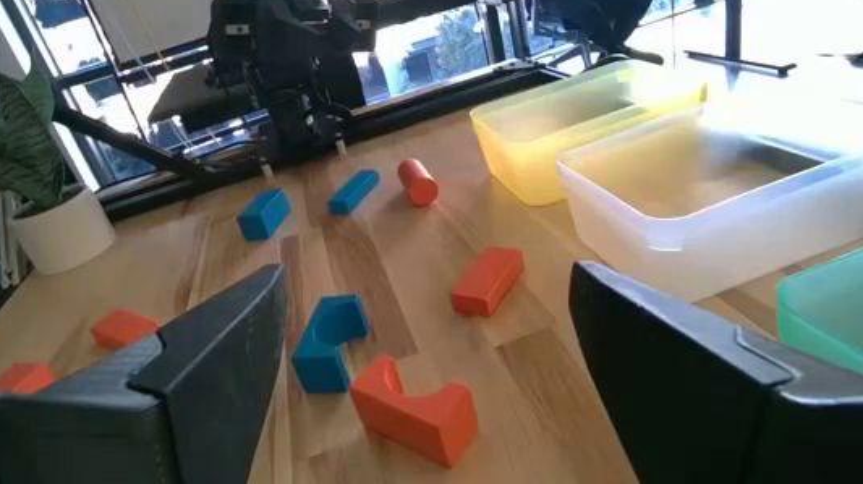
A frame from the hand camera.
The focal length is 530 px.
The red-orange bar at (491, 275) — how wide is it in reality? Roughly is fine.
The red-orange bar at (491, 275): about 0.03 m.
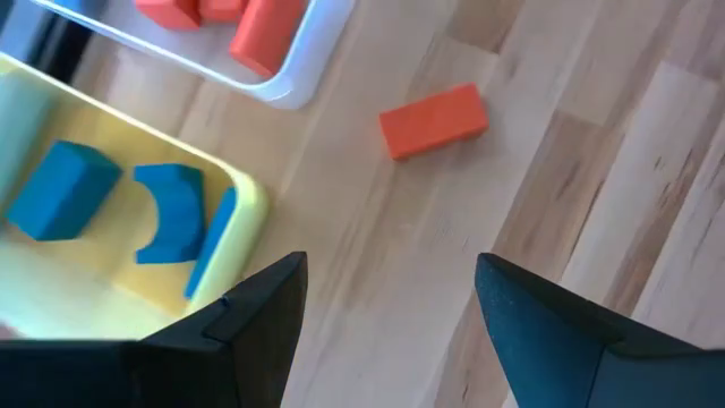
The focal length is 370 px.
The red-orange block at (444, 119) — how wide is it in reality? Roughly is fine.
The red-orange block at (444, 119): about 0.03 m.
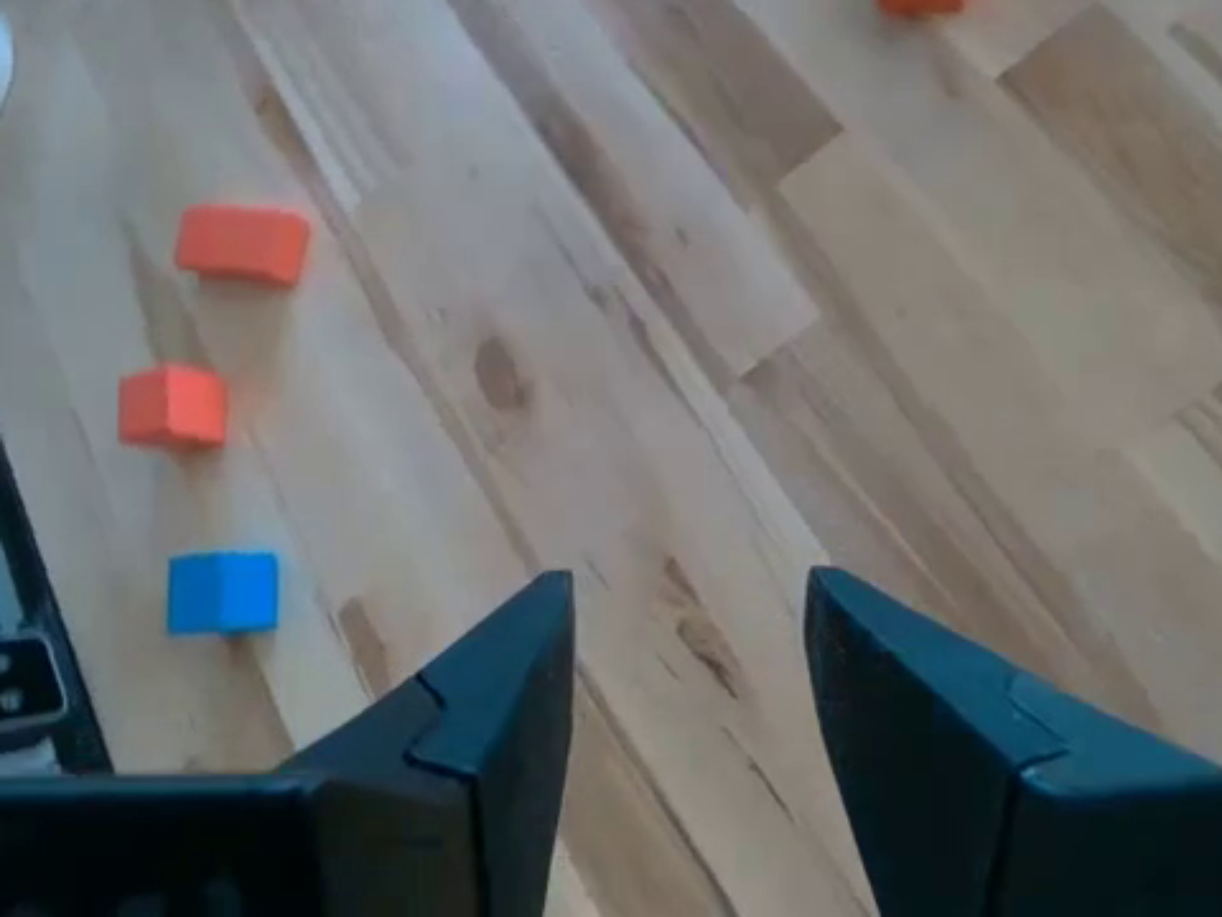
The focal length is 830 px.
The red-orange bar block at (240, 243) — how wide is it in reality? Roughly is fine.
The red-orange bar block at (240, 243): about 0.03 m.
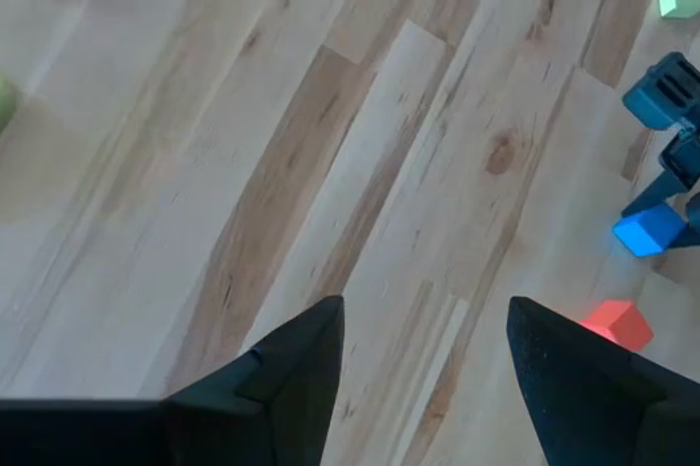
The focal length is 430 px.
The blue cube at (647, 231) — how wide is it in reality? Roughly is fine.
The blue cube at (647, 231): about 0.04 m.
